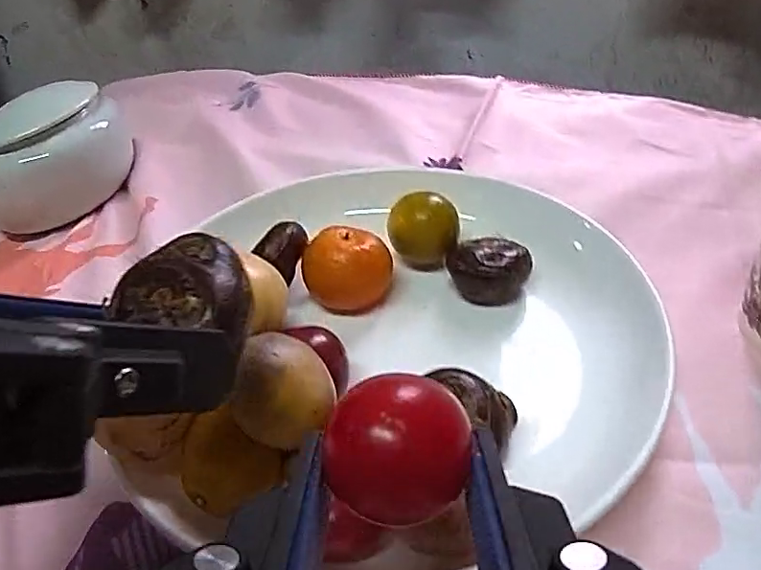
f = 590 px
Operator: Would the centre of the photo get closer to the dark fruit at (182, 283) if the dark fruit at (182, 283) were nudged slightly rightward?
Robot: yes
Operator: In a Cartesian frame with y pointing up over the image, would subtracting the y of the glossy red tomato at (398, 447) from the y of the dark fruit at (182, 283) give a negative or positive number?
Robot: positive
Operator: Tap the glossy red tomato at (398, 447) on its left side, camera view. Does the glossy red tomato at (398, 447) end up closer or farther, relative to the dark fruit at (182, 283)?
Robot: farther
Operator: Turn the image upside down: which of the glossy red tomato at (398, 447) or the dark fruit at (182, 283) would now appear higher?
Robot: the glossy red tomato
